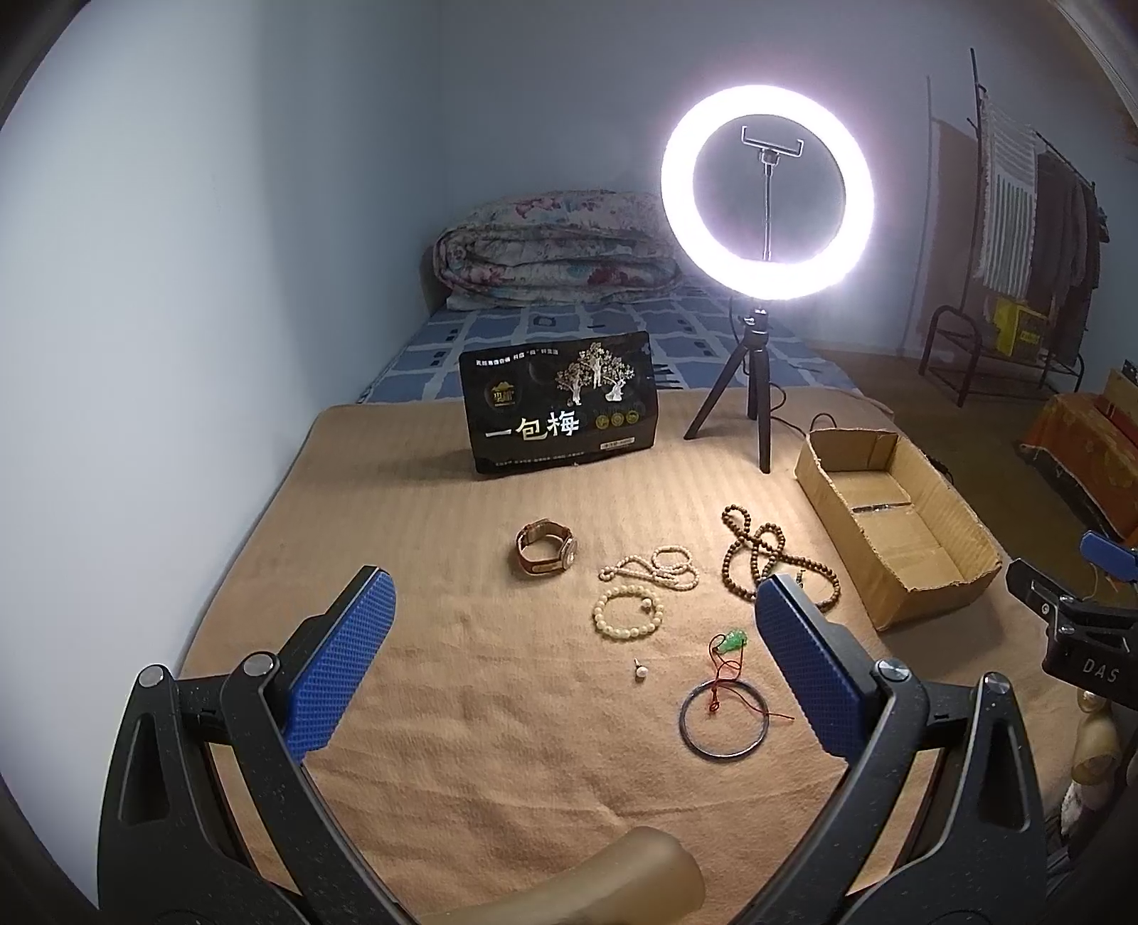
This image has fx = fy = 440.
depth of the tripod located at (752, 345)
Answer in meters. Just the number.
0.505
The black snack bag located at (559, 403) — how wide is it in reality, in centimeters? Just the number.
14.8
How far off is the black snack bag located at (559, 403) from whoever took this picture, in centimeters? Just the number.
52.0
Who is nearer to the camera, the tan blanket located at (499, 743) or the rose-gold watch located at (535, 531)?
tan blanket
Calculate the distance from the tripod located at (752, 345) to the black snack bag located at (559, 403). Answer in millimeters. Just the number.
253
